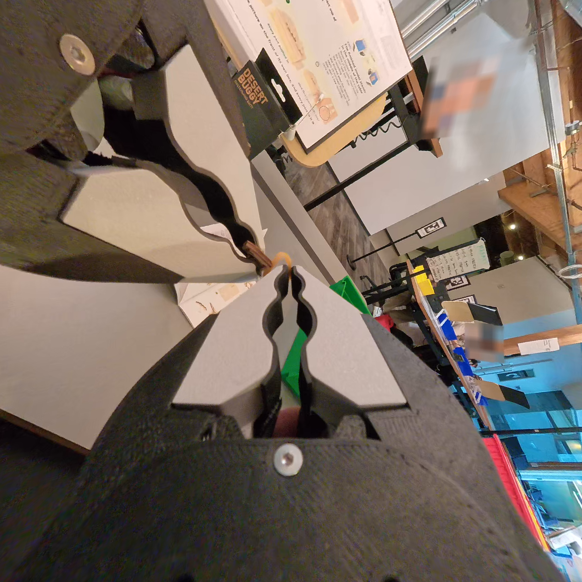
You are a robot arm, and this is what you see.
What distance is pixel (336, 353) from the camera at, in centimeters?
Looks like 7.8 centimeters.
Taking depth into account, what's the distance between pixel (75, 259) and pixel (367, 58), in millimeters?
578 millimeters
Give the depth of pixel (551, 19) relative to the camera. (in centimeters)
272.3 centimeters.
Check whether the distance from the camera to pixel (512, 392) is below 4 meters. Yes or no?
Yes
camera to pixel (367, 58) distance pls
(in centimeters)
43.2 centimeters or so.
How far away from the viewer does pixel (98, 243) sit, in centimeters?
Its depth is about 6.8 centimeters.
